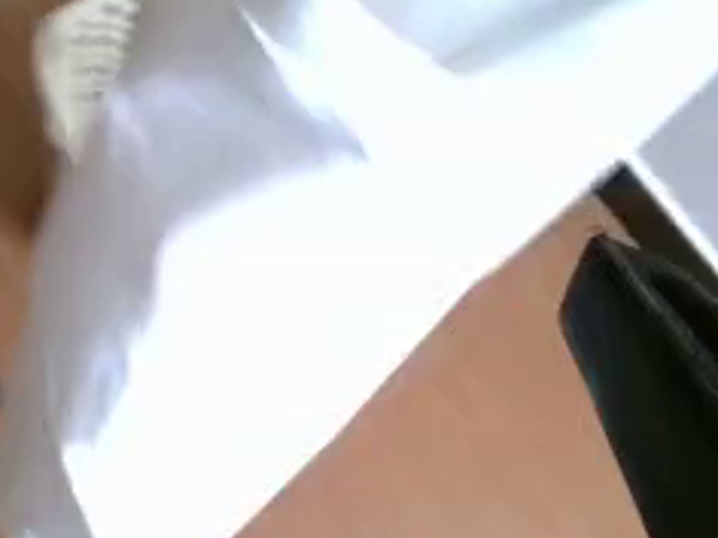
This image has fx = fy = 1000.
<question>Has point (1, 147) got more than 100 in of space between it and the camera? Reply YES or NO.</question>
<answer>NO.</answer>
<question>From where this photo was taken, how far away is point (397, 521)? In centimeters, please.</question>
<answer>141.4 cm.</answer>
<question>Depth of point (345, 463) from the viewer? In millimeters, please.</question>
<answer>1410 mm.</answer>
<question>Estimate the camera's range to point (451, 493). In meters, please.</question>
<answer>1.461 m.</answer>
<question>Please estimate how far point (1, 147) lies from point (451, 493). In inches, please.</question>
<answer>31.5 in.</answer>
